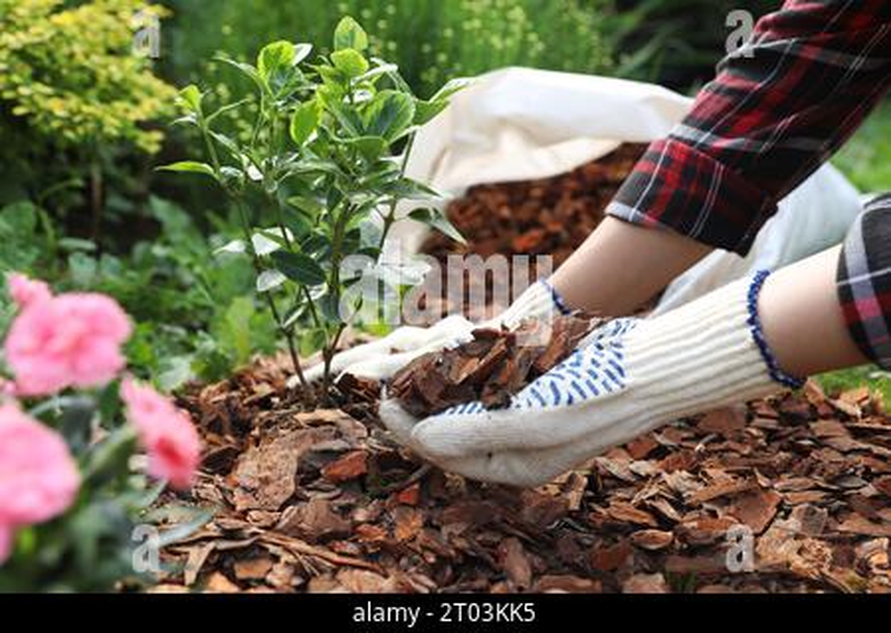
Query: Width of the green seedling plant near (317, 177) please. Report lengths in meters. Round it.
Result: 0.2 m
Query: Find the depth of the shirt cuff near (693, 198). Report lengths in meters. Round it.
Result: 1.3 m
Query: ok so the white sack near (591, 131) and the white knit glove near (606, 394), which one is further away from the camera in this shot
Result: The white sack
